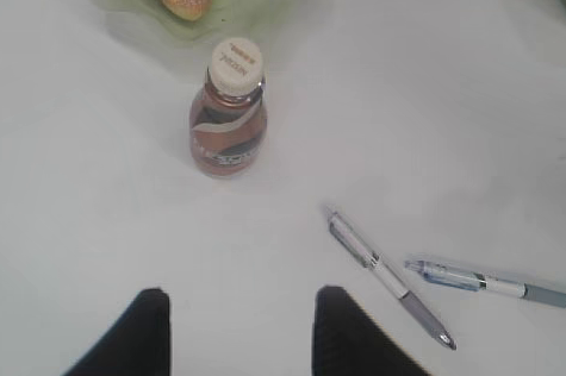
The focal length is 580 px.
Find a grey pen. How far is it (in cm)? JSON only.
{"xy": [343, 231], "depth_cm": 47.4}
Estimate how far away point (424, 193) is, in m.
0.493
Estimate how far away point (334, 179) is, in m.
0.492
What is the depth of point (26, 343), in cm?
44.4
